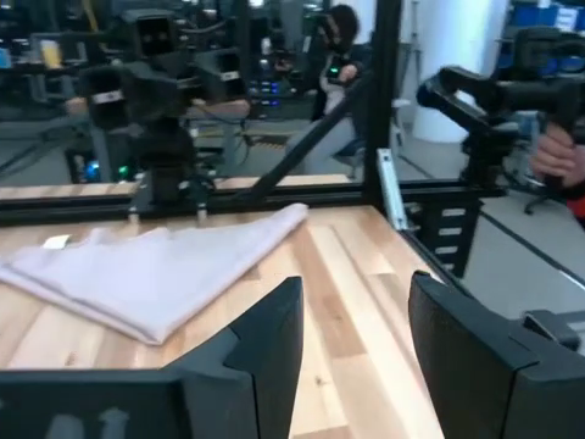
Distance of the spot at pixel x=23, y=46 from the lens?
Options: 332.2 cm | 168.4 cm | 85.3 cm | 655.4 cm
332.2 cm
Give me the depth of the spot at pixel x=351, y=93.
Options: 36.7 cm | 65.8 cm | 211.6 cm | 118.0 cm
65.8 cm
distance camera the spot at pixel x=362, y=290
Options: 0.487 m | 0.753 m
0.487 m
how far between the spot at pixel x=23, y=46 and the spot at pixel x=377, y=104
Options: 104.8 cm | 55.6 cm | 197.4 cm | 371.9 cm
371.9 cm
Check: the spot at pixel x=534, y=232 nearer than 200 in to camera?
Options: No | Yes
Yes
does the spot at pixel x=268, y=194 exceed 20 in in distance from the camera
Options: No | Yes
Yes
